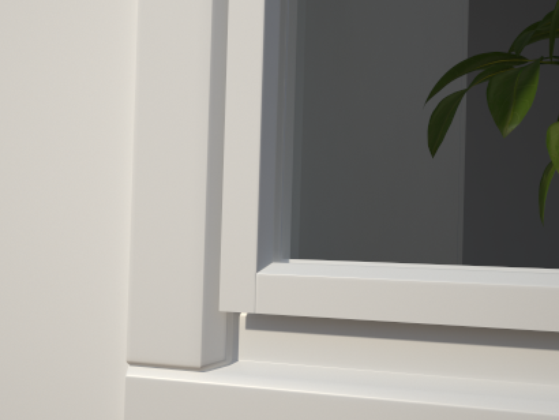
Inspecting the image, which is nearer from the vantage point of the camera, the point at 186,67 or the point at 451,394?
the point at 451,394

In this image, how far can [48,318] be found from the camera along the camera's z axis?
1.99ft

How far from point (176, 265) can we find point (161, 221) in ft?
0.07

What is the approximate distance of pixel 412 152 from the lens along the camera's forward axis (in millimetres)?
1092

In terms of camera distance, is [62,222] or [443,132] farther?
[443,132]

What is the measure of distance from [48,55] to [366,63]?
16.2 inches

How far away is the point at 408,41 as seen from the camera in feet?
3.53

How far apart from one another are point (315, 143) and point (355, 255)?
12 cm

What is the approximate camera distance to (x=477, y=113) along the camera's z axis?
5667mm

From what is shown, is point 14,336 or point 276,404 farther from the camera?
point 14,336

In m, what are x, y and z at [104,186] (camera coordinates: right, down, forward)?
(-0.09, -0.01, 0.60)

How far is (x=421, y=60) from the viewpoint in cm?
111

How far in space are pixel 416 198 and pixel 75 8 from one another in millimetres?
554

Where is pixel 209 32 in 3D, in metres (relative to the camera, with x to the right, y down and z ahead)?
(-0.03, -0.08, 0.57)

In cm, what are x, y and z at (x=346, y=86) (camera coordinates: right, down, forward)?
(5, -10, 94)

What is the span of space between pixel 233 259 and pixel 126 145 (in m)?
0.08

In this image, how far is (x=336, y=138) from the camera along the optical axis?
92cm

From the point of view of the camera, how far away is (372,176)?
996mm

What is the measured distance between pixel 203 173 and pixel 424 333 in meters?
0.13

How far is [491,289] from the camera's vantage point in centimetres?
51

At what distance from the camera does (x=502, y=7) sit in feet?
18.5

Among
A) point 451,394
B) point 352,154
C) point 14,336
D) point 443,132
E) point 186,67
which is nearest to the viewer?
point 451,394

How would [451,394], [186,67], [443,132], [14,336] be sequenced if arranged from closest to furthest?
[451,394] → [186,67] → [14,336] → [443,132]
